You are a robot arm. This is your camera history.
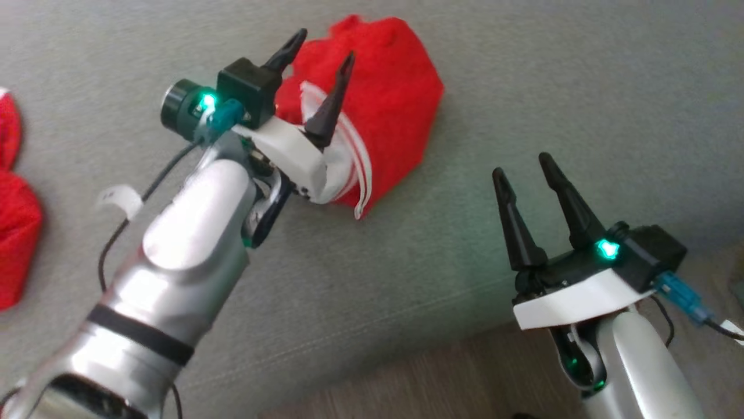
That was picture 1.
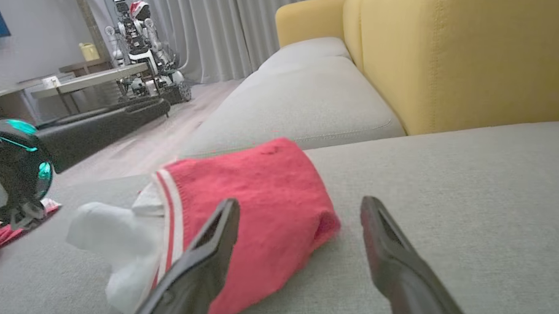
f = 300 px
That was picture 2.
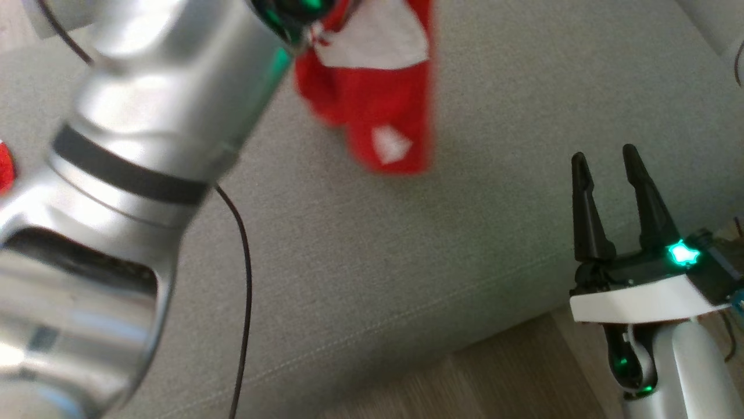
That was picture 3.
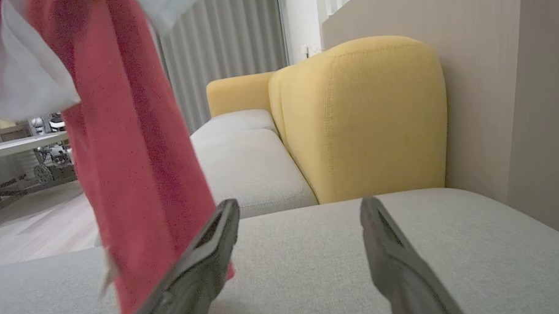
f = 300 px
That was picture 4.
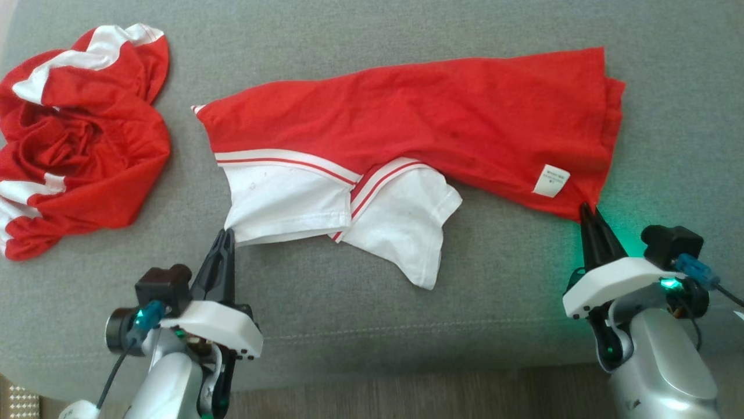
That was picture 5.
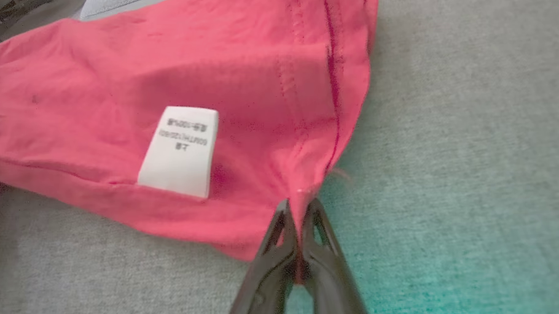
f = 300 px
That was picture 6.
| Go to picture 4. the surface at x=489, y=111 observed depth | 0.573 meters |
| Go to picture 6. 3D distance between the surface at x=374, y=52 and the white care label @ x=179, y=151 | 0.106 meters |
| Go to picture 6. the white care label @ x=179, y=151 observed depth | 0.113 meters |
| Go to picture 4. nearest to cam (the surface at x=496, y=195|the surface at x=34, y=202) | The surface at x=496, y=195 |
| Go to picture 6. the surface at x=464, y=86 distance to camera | 0.126 meters |
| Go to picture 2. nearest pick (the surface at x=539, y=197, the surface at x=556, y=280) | The surface at x=556, y=280 |
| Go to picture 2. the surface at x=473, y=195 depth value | 0.294 meters |
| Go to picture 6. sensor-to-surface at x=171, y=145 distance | 0.114 meters |
